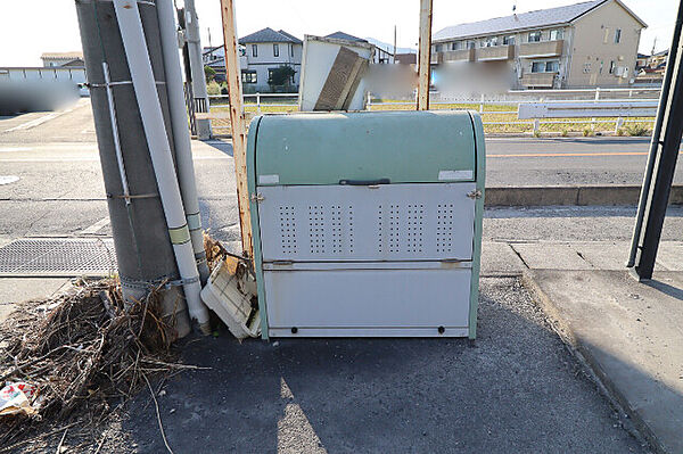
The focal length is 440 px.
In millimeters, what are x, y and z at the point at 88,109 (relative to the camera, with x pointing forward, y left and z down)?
(22703, 12951, -5995)

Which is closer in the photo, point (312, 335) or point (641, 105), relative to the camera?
point (312, 335)

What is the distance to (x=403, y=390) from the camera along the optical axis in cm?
275

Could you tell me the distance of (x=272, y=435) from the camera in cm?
242

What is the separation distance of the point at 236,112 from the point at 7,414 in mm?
2373

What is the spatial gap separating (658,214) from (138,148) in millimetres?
4100

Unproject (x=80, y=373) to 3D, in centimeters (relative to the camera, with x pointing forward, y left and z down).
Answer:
(275, 162, 91)

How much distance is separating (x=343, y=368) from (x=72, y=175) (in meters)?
8.29

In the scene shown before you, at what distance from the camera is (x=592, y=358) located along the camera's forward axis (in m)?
2.90

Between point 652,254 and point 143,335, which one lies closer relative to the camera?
point 143,335

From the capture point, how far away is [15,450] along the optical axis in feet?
7.70

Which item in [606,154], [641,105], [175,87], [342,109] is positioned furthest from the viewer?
[641,105]

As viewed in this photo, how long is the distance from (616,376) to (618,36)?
43.6 m

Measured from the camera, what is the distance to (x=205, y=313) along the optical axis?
3316mm

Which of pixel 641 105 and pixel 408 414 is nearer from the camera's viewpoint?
pixel 408 414

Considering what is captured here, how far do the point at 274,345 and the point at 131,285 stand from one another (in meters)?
1.10

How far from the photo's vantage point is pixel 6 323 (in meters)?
3.45

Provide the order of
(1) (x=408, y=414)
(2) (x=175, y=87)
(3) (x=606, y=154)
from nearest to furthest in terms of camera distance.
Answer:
(1) (x=408, y=414), (2) (x=175, y=87), (3) (x=606, y=154)

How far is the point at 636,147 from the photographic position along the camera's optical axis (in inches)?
450

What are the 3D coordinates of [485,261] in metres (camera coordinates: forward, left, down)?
(4.66, -1.51, 0.36)

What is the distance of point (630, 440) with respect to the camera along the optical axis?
7.68 ft

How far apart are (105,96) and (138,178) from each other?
0.54 m

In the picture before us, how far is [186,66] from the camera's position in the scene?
642cm
